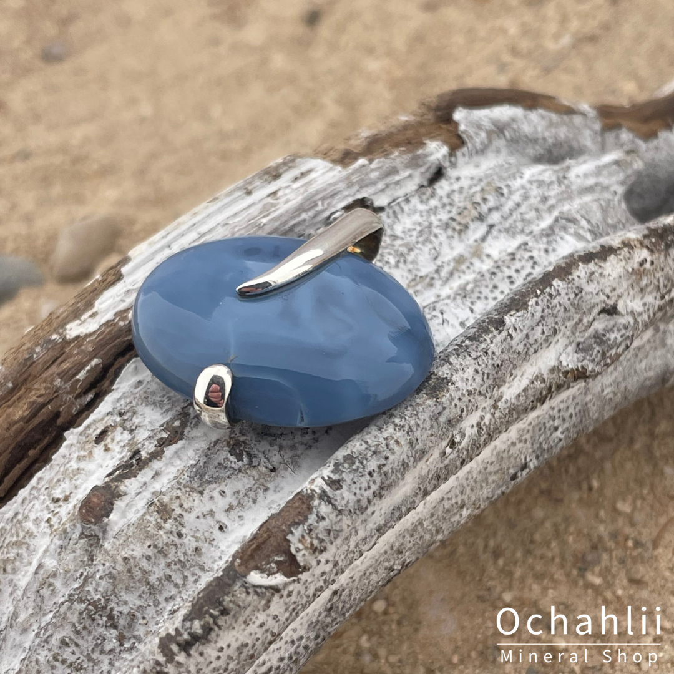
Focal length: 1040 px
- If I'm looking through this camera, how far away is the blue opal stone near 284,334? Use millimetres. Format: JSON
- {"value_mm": 104}
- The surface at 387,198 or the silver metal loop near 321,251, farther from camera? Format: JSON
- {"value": "surface at 387,198"}
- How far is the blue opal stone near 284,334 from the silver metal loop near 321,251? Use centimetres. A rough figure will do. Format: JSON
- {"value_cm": 1}
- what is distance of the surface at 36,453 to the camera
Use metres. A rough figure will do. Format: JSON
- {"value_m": 0.12}
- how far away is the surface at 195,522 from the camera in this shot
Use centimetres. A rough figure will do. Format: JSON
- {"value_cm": 11}
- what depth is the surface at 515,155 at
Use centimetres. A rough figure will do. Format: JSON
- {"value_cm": 15}
